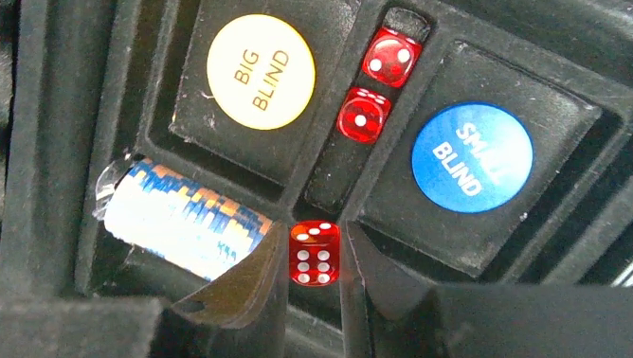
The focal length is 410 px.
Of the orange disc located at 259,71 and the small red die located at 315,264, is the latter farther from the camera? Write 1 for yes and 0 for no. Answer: 0
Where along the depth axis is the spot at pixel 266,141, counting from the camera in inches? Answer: 7.6
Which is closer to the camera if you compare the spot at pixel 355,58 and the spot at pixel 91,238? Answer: spot at pixel 355,58
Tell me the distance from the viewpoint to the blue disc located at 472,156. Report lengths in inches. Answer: 6.7
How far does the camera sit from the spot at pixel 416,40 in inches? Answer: 6.3
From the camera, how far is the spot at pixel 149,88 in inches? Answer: 7.0
